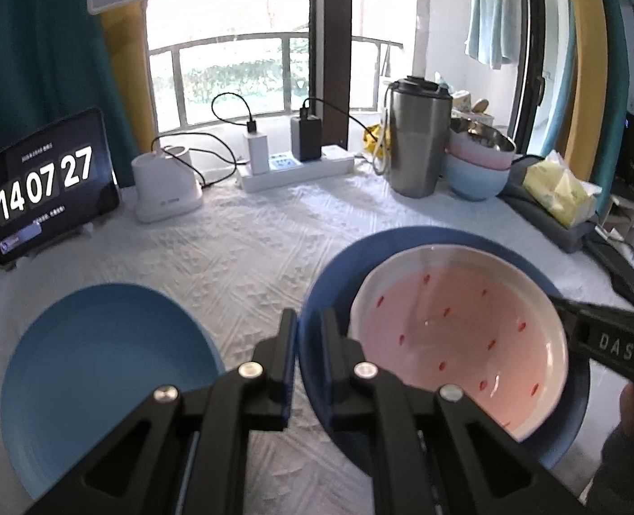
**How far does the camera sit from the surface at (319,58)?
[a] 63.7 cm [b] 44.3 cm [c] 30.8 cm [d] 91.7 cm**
b

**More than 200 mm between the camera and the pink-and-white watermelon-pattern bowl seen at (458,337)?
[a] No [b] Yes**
a

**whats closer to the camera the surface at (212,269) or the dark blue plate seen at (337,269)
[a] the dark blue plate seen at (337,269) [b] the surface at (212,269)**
a

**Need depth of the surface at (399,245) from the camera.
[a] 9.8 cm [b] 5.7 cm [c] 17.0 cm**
c

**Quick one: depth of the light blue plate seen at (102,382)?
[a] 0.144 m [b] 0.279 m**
a

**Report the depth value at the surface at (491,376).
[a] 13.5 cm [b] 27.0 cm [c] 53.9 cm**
a

